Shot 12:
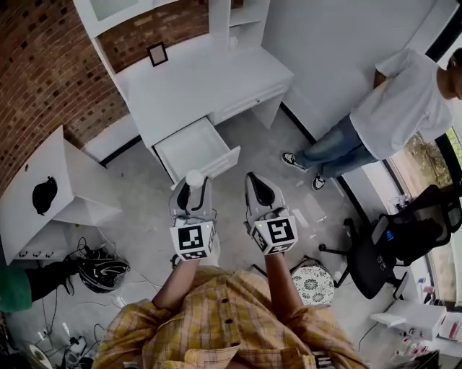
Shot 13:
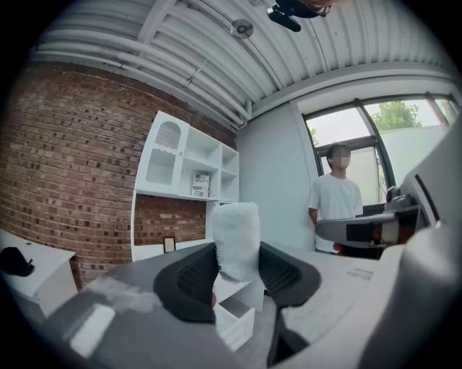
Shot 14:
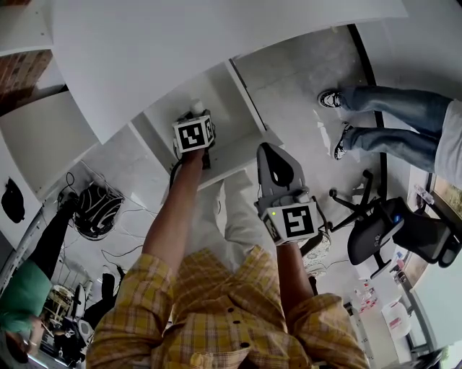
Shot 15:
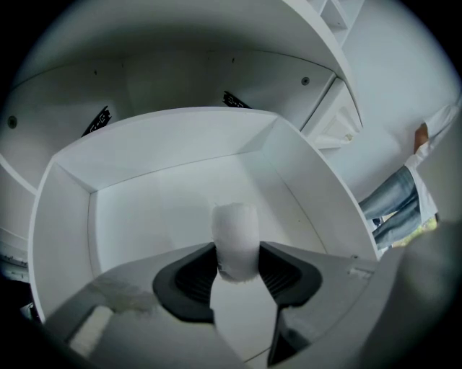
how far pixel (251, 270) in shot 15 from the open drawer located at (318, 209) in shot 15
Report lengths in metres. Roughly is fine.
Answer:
0.1 metres.
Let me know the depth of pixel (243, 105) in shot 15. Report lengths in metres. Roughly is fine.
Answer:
0.2 metres.
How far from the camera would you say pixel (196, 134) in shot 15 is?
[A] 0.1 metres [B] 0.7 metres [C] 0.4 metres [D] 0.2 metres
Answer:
[A]
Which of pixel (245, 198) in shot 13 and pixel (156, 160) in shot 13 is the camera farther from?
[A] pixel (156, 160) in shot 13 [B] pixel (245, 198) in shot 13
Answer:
[B]
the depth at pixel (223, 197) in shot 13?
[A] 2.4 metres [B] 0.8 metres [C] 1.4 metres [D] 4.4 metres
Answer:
[C]
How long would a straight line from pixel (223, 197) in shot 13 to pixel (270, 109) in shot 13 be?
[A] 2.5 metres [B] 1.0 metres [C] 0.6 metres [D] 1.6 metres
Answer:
[D]
